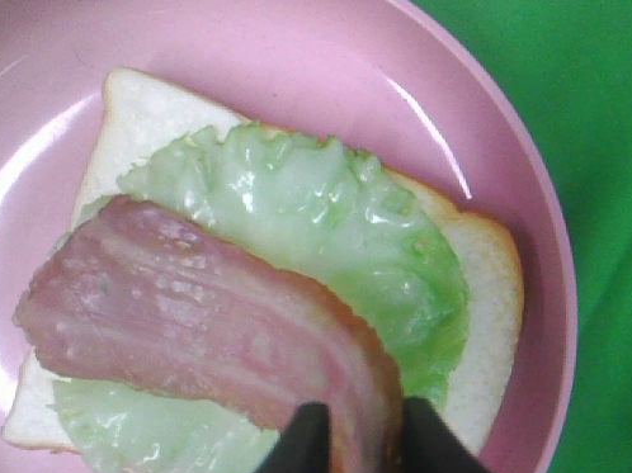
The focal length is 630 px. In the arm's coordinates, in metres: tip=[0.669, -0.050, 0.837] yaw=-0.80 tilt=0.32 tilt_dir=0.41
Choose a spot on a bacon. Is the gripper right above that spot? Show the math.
Bacon: pixel (146, 303)
Where the gripper would land: (358, 446)
Error right in the picture: about -0.043 m
Error up in the picture: about 0.025 m
Picture right, in the arm's axes = (cos(yaw), sin(yaw)) = (cos(-0.80), sin(-0.80)) = (0.697, -0.717)
Picture up, in the arm's axes = (-sin(yaw), cos(yaw)) = (0.717, 0.697)
Move = error right * picture right + error up * picture up = -0.043 * (0.697, -0.717) + 0.025 * (0.717, 0.697) = (-0.012, 0.048) m
Goal = tip + move = (0.669, -0.050) + (-0.012, 0.048) = (0.657, -0.002) m
Distance to move = sqrt((-0.012)^2 + 0.048^2) = 0.049 m
Lined up (within 0.02 m)? 0.049 >= 0.02, so no
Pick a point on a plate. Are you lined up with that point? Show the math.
Plate: pixel (369, 72)
Where the gripper would land: (358, 446)
Error right in the picture: about 0.012 m
Error up in the picture: about 0.087 m
Picture right, in the arm's axes = (cos(yaw), sin(yaw)) = (cos(-0.80), sin(-0.80)) = (0.697, -0.717)
Picture up, in the arm's axes = (-sin(yaw), cos(yaw)) = (0.717, 0.697)
Move = error right * picture right + error up * picture up = 0.012 * (0.697, -0.717) + 0.087 * (0.717, 0.697) = (0.071, 0.052) m
Goal = tip + move = (0.669, -0.050) + (0.071, 0.052) = (0.740, 0.002) m
Distance to move = sqrt(0.071^2 + 0.052^2) = 0.088 m
Lined up (within 0.02 m)? 0.088 >= 0.02, so no
